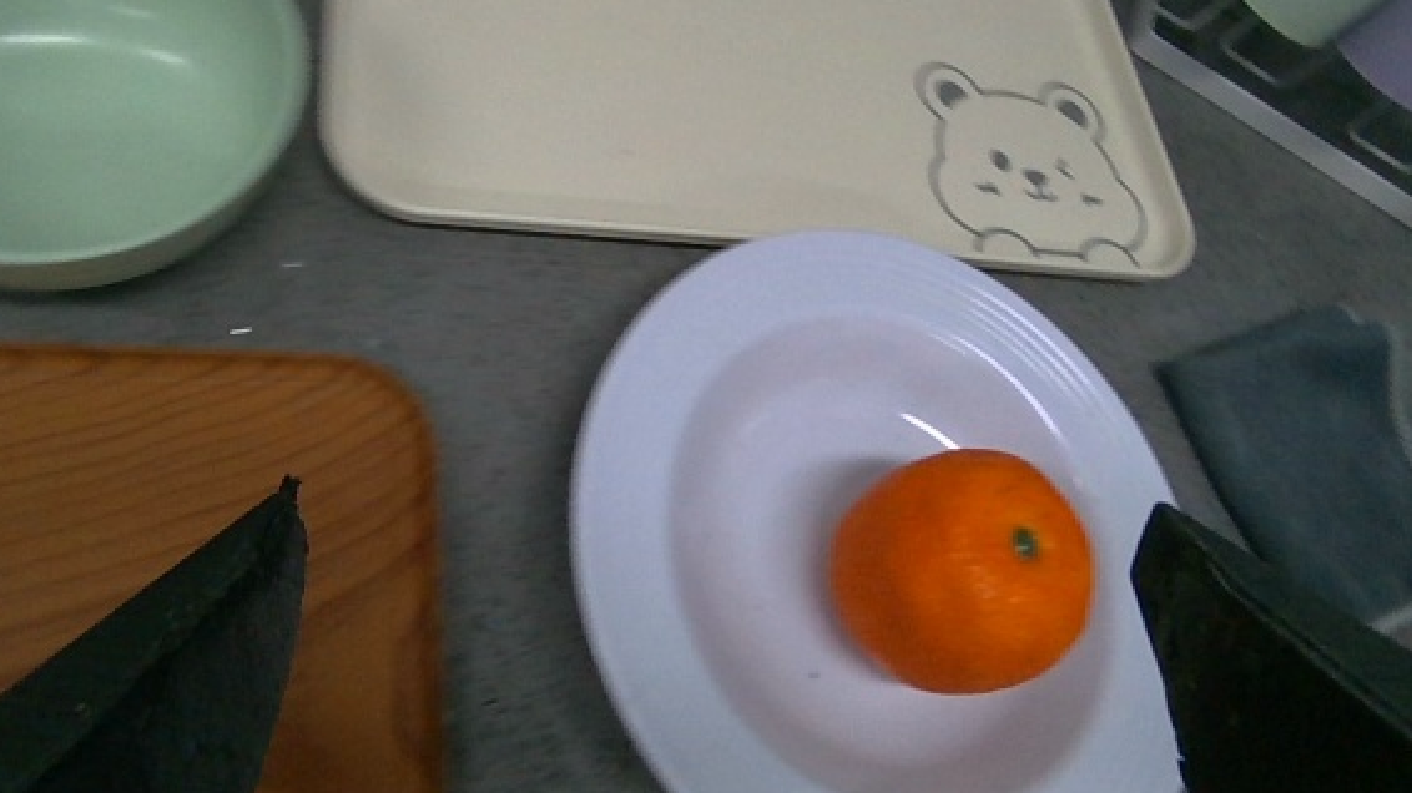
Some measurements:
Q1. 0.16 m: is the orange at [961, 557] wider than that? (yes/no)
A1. No.

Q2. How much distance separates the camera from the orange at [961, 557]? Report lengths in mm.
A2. It's 265 mm away.

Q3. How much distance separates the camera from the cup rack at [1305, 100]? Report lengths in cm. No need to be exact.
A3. 52 cm or so.

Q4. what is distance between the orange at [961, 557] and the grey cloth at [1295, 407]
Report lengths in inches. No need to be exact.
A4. My estimate is 10 in.

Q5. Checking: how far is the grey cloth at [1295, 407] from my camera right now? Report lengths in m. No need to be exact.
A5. About 0.42 m.

